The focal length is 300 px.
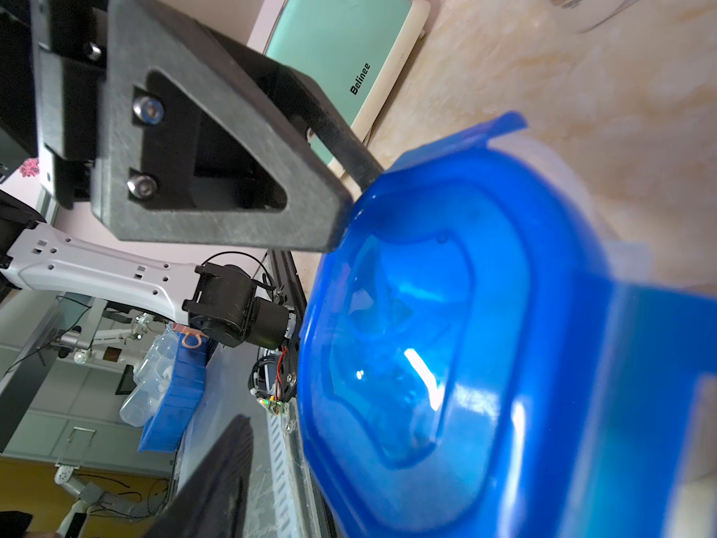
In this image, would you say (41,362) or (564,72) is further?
(41,362)

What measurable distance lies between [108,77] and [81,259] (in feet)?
1.137

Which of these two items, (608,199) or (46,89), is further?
(608,199)

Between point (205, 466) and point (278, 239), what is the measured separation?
0.184ft

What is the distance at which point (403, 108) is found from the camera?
44.4cm

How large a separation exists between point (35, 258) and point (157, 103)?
1.210 ft

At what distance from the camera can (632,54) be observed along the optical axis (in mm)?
218

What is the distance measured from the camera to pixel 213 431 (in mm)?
576

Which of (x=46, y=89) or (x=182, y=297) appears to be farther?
(x=182, y=297)

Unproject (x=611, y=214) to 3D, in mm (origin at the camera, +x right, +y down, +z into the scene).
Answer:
(143, -30, 192)

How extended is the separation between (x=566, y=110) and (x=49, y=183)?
309 mm

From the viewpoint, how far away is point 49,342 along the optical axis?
0.675m

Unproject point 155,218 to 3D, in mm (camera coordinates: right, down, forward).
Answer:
(-64, -15, 87)

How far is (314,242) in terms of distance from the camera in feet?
0.254

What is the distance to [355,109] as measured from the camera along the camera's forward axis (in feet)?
1.502

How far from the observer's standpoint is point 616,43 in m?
0.229

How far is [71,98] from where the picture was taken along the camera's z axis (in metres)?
0.078
